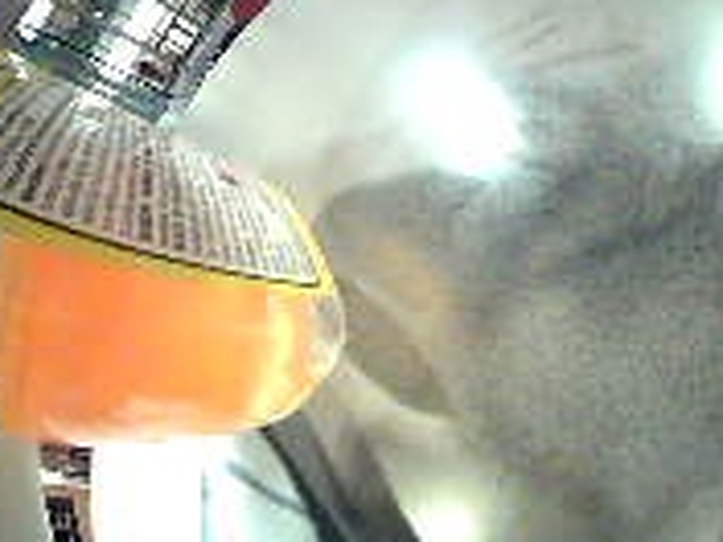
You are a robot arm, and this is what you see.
**Please tell me the depth of the surface at (458, 26) as seen from the camera. Give it in metres.**
Approx. 0.100 m

**Distance from the surface at (548, 178) to the surface at (626, 379)? Give it in metres.**
Approx. 0.053 m

**What's the range from the camera to the surface at (458, 424)? Give it in metres.**
Approx. 0.077 m

**For this image, determine the depth of the surface at (470, 301). Give it in metres.**
Approx. 0.081 m

**How far away from the viewer does the surface at (626, 379) sit? Give it in metres.**
Approx. 0.052 m

